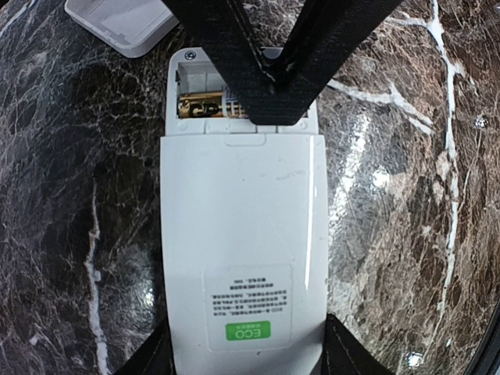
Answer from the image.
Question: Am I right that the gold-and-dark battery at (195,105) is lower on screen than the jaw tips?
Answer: No.

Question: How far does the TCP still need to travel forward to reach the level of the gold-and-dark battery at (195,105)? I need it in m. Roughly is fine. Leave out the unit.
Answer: 0.03

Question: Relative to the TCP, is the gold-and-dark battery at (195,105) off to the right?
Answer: No.

